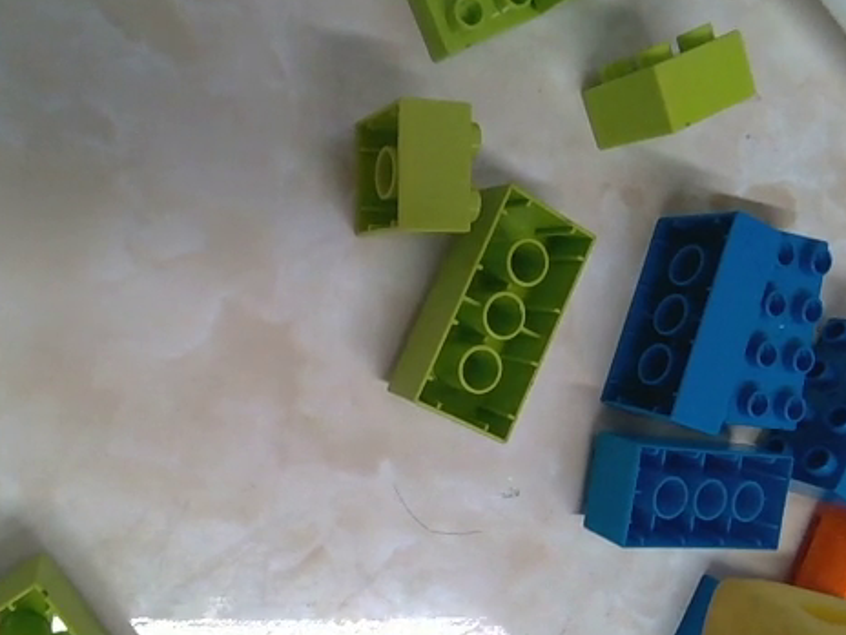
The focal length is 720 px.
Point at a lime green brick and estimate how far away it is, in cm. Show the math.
Position in the image: (657, 93)
Edges: (651, 47), (684, 126)
Size in the image = sqrt((684 - 651)**2 + (126 - 47)**2) = 86 px
Physical size ~ 2.4 cm
Distance from the camera = focal length * physical size / size in the image = 720 * 2.4 / 86 = 20.1 cm
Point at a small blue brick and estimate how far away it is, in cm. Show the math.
Position in the image: (657, 491)
Edges: (683, 546), (692, 442)
Size in the image = sqrt((692 - 683)**2 + (546 - 442)**2) = 104 px
Physical size ~ 3.4 cm
Distance from the camera = focal length * physical size / size in the image = 720 * 3.4 / 104 = 23.5 cm
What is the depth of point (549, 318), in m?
0.201
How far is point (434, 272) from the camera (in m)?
0.211
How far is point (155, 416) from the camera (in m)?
0.189
